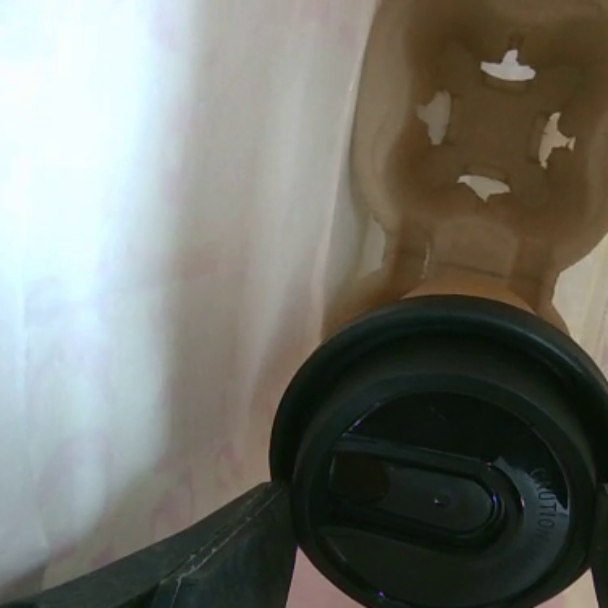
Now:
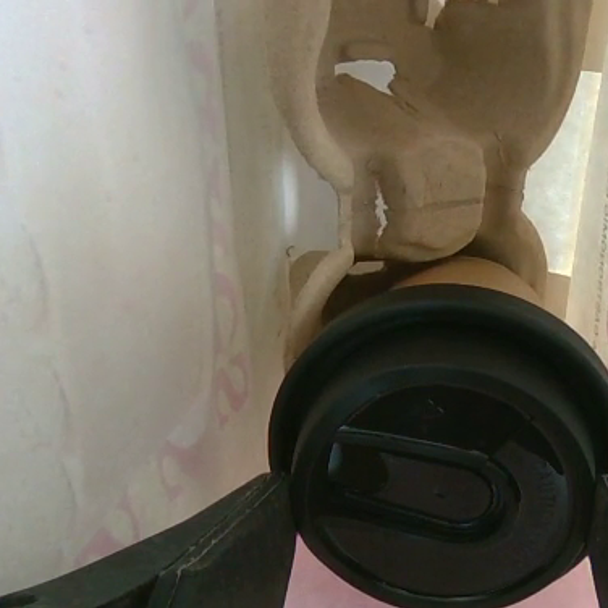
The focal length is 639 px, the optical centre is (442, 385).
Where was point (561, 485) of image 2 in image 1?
moved
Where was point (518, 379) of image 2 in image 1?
moved
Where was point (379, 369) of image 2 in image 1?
moved
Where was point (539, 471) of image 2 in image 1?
moved
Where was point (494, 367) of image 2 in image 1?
moved
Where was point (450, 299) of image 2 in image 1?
moved
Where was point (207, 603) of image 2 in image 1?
on the gripper
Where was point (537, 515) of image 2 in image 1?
moved
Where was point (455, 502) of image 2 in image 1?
moved
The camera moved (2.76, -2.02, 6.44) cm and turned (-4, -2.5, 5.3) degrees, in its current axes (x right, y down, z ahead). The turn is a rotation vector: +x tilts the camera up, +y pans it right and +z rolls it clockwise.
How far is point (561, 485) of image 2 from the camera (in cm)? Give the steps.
In image 1: it moved, so can't triangulate
Depth by eye ≈ 13.5 cm
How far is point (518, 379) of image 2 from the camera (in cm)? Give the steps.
In image 1: it moved, so can't triangulate
Depth by eye ≈ 12.9 cm
